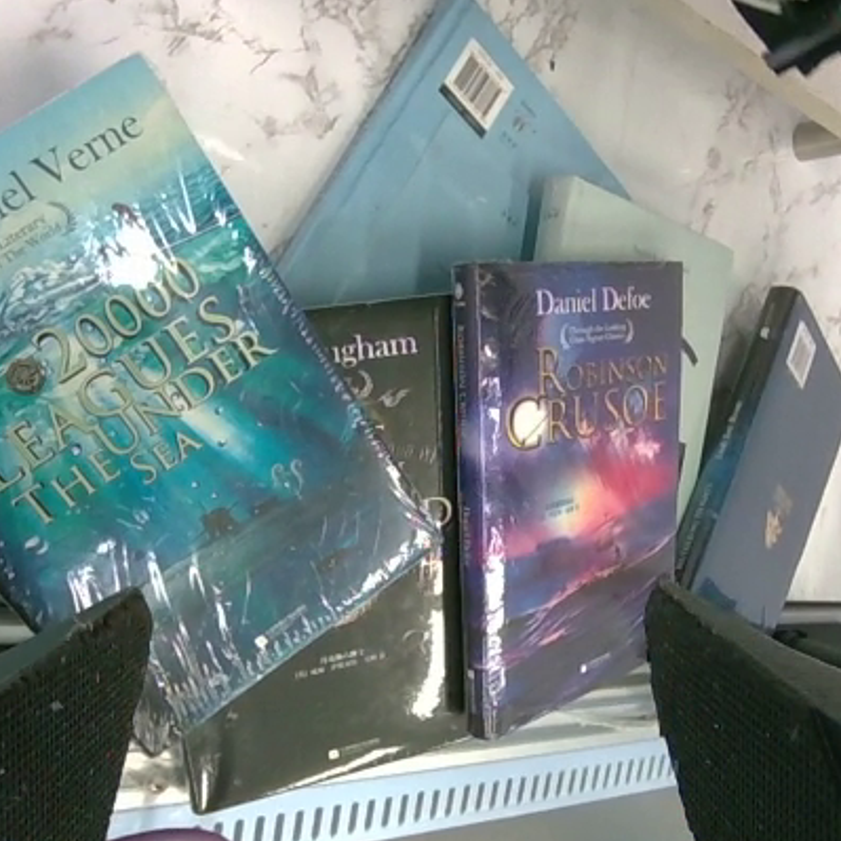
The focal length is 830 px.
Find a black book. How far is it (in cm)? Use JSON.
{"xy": [374, 696], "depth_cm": 38.6}
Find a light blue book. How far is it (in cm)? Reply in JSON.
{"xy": [435, 186], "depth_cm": 39.1}
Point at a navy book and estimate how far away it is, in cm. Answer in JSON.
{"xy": [565, 344], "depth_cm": 37.6}
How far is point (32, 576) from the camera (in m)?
0.299
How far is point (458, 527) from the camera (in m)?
0.383
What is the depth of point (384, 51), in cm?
37.9
